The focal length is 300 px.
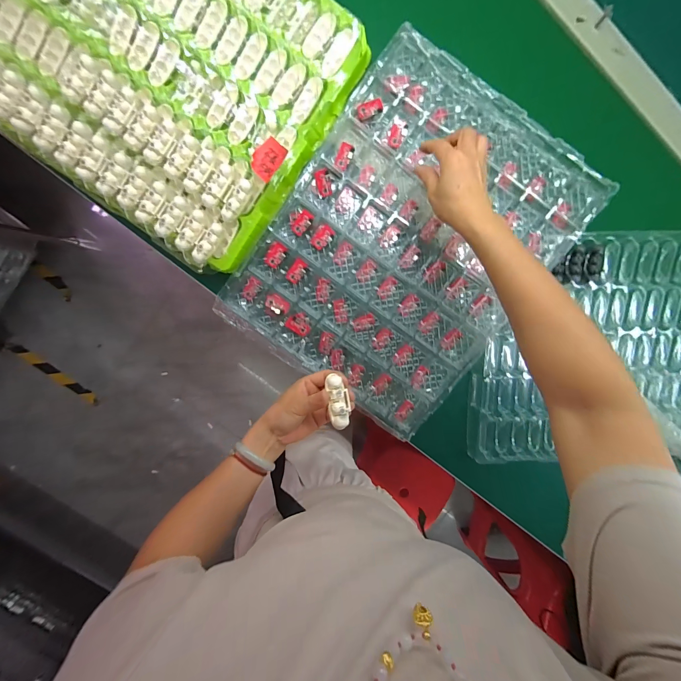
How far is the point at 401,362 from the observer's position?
49.1 centimetres

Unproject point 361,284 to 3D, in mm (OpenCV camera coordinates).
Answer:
(34, -91, 480)

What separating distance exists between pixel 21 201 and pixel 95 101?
3.128 ft

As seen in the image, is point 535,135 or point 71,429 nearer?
point 535,135

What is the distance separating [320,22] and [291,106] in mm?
110

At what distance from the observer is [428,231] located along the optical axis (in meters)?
0.462

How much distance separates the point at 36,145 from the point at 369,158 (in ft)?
1.497

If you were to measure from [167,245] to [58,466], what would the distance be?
1363 millimetres

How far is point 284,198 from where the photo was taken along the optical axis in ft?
1.482

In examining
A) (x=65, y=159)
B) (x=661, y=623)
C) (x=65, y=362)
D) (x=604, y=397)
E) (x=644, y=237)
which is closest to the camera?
(x=661, y=623)

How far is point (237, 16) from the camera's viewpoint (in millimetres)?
395

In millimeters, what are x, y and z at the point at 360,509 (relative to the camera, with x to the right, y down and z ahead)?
(23, 199, 350)

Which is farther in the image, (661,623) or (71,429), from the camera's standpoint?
(71,429)

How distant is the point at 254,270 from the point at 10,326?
4.788ft

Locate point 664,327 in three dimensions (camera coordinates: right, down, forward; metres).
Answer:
(0.578, -0.022, 0.530)

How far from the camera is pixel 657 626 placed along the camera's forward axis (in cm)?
17.5

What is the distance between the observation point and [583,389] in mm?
255

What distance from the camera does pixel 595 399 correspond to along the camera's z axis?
0.248 meters

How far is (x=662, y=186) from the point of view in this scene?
0.528 meters

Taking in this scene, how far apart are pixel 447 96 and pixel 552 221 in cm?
24.1

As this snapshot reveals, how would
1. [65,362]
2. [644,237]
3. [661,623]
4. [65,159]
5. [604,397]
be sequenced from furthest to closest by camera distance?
[65,362], [644,237], [65,159], [604,397], [661,623]

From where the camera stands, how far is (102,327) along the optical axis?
1278 mm

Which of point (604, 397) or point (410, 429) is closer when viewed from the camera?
point (604, 397)
